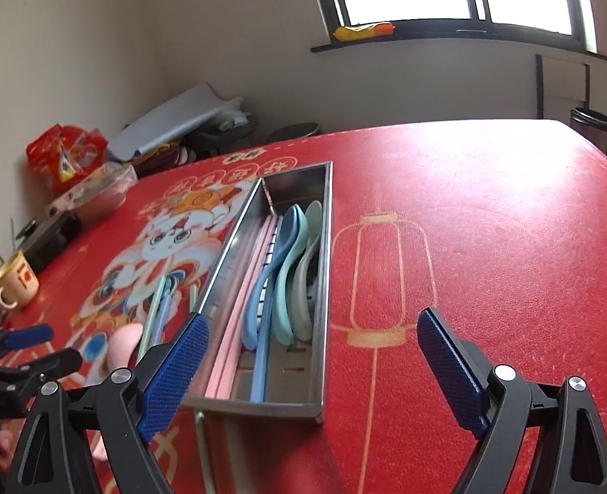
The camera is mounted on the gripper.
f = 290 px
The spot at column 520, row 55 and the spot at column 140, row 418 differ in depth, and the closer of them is the spot at column 140, row 418.
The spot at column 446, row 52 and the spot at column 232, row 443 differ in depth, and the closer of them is the spot at column 232, row 443.
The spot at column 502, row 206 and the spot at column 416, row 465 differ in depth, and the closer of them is the spot at column 416, row 465.
